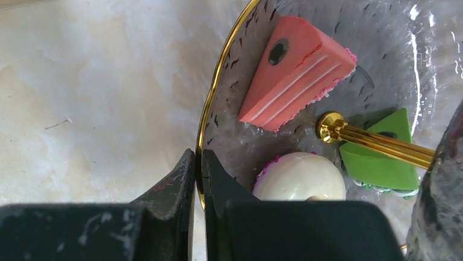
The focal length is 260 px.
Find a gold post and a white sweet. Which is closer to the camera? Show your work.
Gold post: pixel (334, 131), depth ≈ 19.7 cm
White sweet: pixel (302, 178), depth ≈ 16.8 cm
Depths: 16.8 < 19.7
Closer: white sweet
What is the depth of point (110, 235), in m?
0.031
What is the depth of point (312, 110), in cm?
19.4
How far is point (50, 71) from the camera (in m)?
0.138
